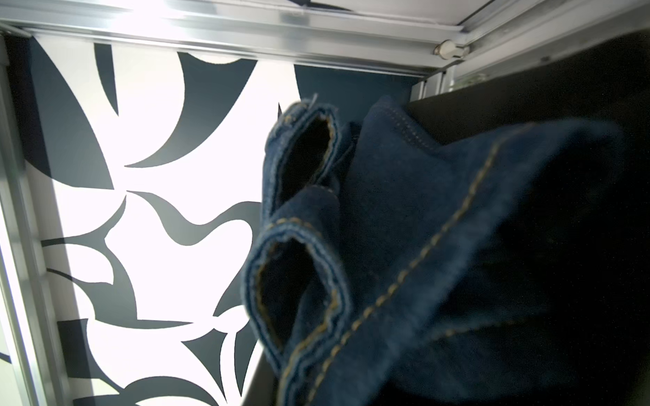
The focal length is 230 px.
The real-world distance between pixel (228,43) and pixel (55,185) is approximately 25 cm.
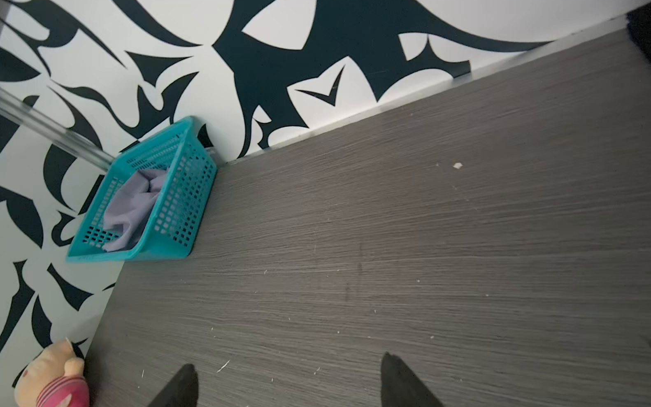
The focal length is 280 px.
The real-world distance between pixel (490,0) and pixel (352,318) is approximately 35 cm.
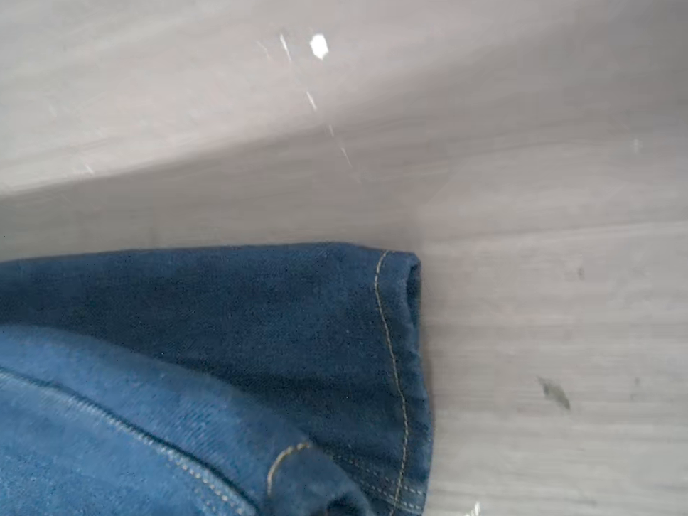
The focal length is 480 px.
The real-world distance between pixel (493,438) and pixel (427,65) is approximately 16 cm.
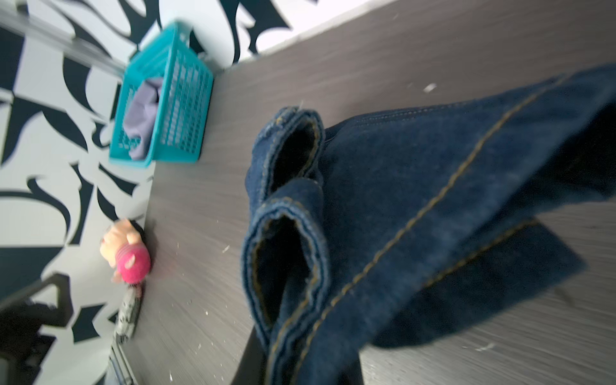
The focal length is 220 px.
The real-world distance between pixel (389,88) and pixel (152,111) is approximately 47 cm.
